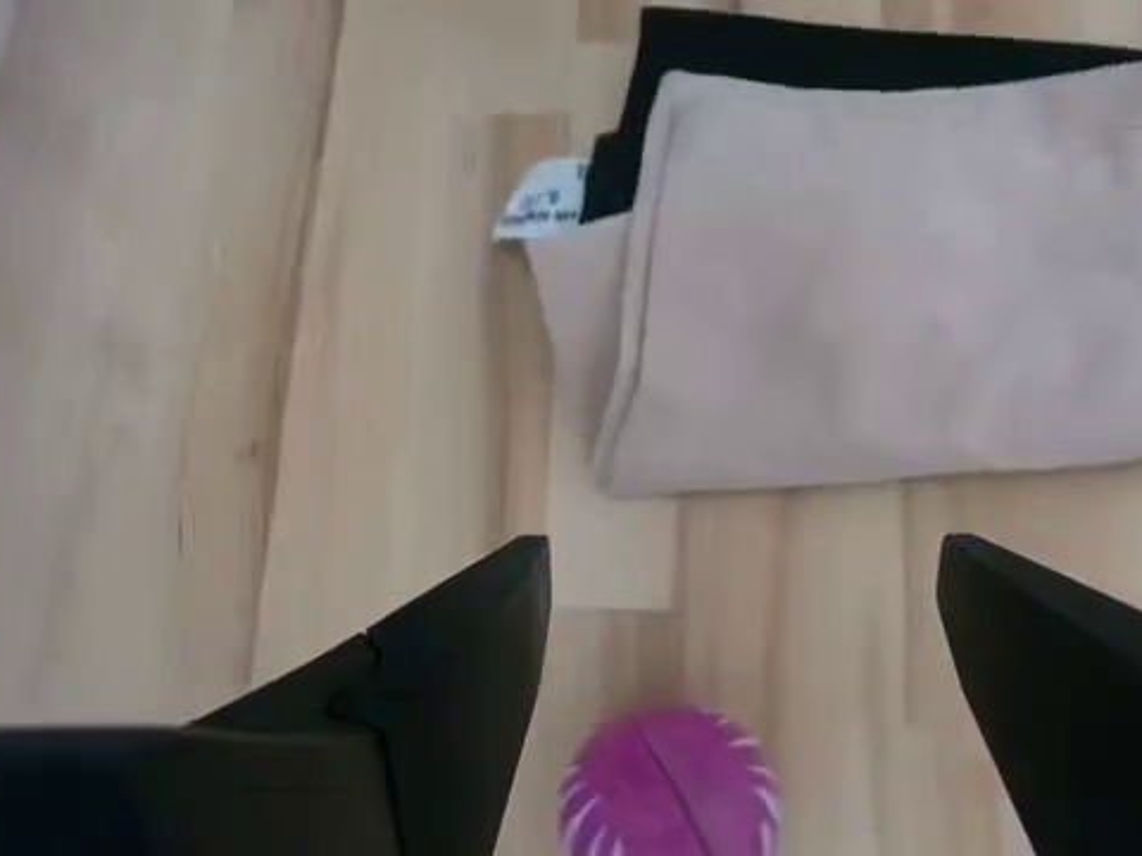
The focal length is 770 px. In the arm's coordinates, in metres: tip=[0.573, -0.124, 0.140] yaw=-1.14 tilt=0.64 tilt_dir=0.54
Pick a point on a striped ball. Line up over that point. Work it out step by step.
Striped ball: pixel (672, 795)
Where the gripper would land: (757, 613)
Gap right in the image ≈ -0.022 m
Gap up in the image ≈ -0.046 m
Image right, in the arm's axes = (cos(yaw), sin(yaw)) = (cos(-1.14), sin(-1.14)) = (0.418, -0.909)
Image up, in the arm's axes = (-sin(yaw), cos(yaw)) = (0.909, 0.418)
Move = gap right × image right + gap up × image up = -0.022 × (0.418, -0.909) + (-0.046) × (0.909, 0.418) = (-0.051, 0.001) m
Goal = tip + move = (0.573, -0.124) + (-0.051, 0.001) = (0.522, -0.123) m
Distance to move = √((-0.051)² + 0.001²) = 0.051 m
Already lined up (within 0.02 m)? 0.051 ≥ 0.02, so no
